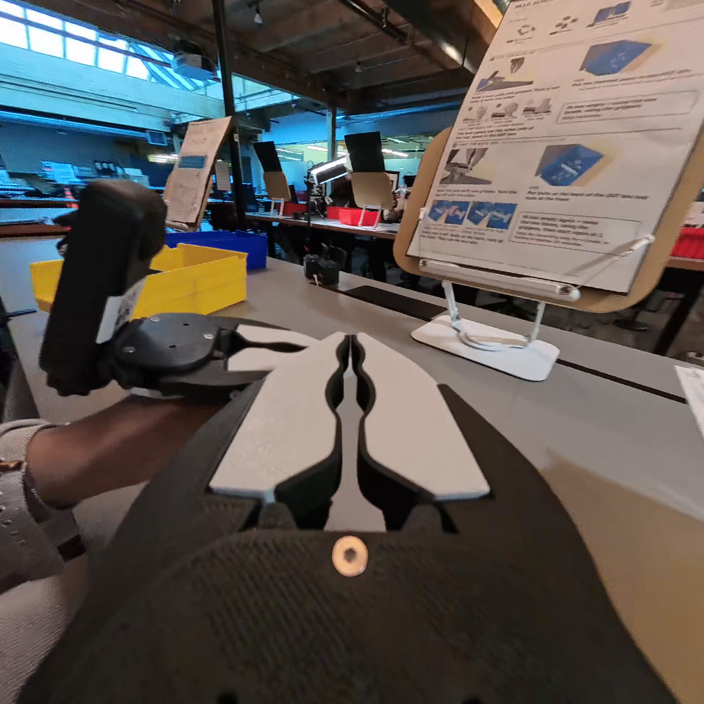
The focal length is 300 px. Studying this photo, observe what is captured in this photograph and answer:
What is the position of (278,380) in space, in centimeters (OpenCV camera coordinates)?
(-2.4, 0.9, 9.7)

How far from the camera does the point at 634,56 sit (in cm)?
36.0

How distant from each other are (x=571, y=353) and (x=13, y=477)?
0.68 metres

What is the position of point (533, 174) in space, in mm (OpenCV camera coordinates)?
(241, -236, 393)

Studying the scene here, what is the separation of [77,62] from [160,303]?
7295mm

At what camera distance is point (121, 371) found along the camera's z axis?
0.533 feet

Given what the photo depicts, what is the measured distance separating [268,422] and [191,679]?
0.05m

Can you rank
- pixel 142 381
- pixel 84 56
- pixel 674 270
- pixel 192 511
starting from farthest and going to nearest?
pixel 84 56 > pixel 674 270 > pixel 142 381 > pixel 192 511

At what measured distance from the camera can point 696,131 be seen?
31.3 centimetres

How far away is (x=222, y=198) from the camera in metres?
4.38

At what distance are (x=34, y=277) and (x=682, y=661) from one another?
0.84 metres

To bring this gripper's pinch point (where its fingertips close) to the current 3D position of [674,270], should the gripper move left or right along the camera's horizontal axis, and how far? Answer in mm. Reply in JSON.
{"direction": "right", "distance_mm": 1350}

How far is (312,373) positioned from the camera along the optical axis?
101mm

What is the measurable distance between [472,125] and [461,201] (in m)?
0.12

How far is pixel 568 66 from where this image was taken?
39.7cm

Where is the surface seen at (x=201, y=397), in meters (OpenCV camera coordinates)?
(-0.086, 0.026, 0.168)

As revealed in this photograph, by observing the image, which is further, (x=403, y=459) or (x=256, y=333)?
(x=256, y=333)

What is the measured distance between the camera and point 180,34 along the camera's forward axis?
4743 mm

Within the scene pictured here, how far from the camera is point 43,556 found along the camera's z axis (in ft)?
0.57

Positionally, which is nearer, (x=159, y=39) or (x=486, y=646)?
(x=486, y=646)

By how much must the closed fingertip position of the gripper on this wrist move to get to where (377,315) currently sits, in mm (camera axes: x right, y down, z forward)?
(56, -73, 500)

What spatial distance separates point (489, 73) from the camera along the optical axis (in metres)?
0.45

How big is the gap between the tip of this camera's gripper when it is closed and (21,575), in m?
0.24

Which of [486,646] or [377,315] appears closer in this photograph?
[486,646]

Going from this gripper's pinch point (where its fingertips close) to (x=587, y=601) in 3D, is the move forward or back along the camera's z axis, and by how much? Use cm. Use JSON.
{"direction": "back", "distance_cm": 9.6}

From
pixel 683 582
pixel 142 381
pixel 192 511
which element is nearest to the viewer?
pixel 192 511

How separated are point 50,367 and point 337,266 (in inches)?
27.85
